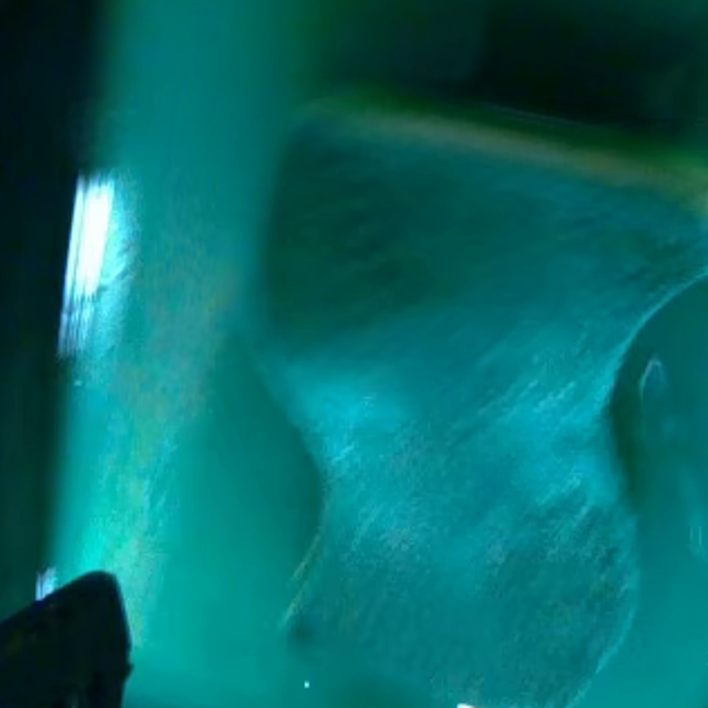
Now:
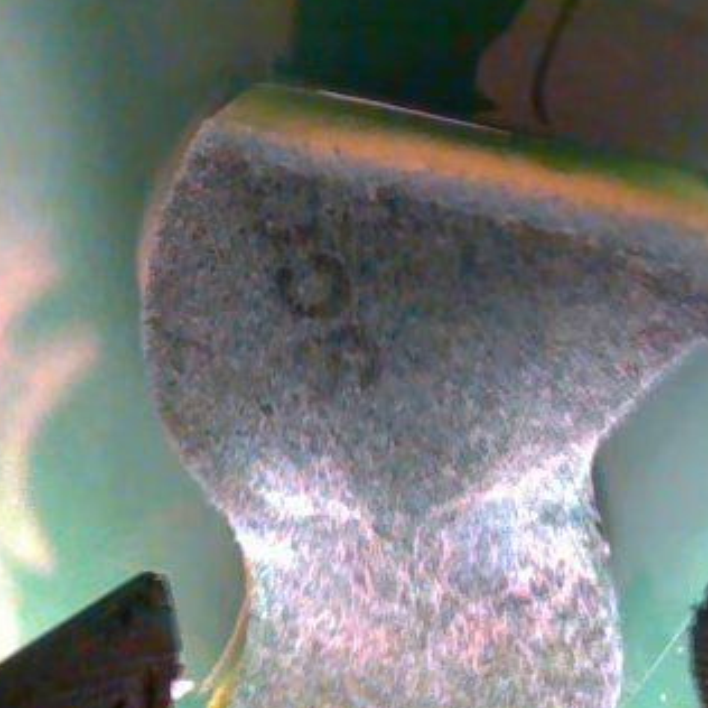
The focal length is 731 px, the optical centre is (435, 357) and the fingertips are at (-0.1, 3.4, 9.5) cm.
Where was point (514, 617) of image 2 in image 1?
[535, 531]
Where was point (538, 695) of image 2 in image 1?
[559, 605]
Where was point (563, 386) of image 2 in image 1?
[571, 319]
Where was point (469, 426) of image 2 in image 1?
[489, 350]
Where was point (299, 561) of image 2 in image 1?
[353, 469]
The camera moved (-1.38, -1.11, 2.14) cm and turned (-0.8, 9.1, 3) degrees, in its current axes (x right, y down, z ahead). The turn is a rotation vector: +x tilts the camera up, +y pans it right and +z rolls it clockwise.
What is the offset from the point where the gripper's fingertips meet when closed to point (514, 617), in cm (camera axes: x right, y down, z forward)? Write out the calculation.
Same point in image 1: (535, 531)
Lens distortion: small
Corrected for the turn = (535, 531) rotated by (0.8, -9.1, -3) degrees = (427, 516)
Parallax in y = 516 - 617 = -101 px
Pixels from centre = 516 - 357 = 159 px
Depth = (focal length · move down - pixels from centre · move ahead) / parallax = (731 · (-1.11) - 159 · 2.14) / (-101) = (-811.41 - 340.26) / (-101) = -1151.67 / (-101) = 11.4 cm
Right of the camera = (x - centre x) · depth / focal length = (514 - 435) · 11.4 / 731 = 1.2 cm
Down from the camera = (y - centre y) · depth / focal length = (617 - 357) · 11.4 / 731 = 4.1 cm
Offset = (right, down, depth) - fingertips = (1.2, 4.1, 11.4) - (-0.1, 3.4, 9.5) = (1.3, 0.7, 1.9) cm
If I closed now, would that point be between the fingertips? maybe
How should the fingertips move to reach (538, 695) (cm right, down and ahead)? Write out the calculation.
Same point in image 1: (559, 605)
Lens distortion: small
Corrected for the turn = (559, 605) rotated by (0.8, -9.1, -3) degrees = (454, 586)
Parallax in y = 586 - 695 = -109 px
Pixels from centre = 586 - 357 = 229 px
Depth = (focal length · move down - pixels from centre · move ahead) / parallax = (731 · (-1.11) - 229 · 2.14) / (-109) = (-811.41 - 490.06) / (-109) = -1301.47 / (-109) = 11.9 cm
Right of the camera = (x - centre x) · depth / focal length = (538 - 435) · 11.9 / 731 = 1.7 cm
Down from the camera = (y - centre y) · depth / focal length = (695 - 357) · 11.9 / 731 = 5.5 cm
Offset = (right, down, depth) - fingertips = (1.7, 5.5, 11.9) - (-0.1, 3.4, 9.5) = (1.8, 2.1, 2.4) cm
If I closed now, would that point be between the fingertips? no
